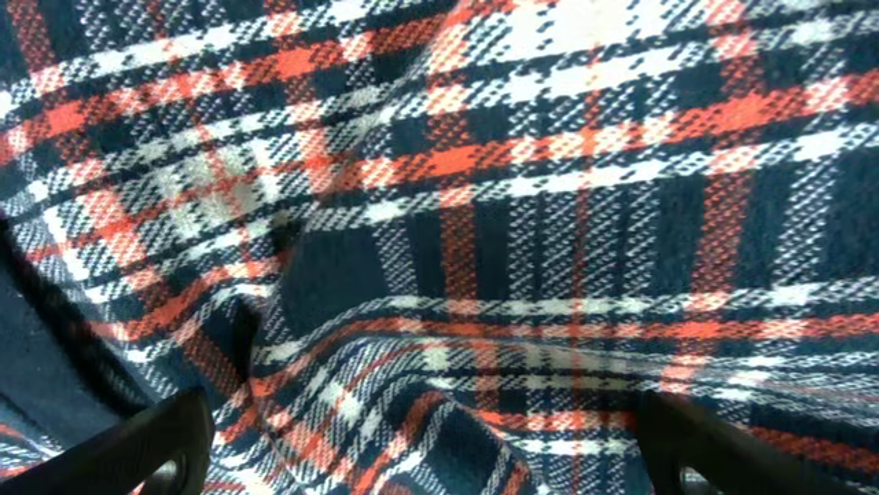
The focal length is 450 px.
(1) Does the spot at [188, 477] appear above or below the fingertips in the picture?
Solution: below
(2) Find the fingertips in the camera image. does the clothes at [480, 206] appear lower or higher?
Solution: higher
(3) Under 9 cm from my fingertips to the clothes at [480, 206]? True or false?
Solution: true
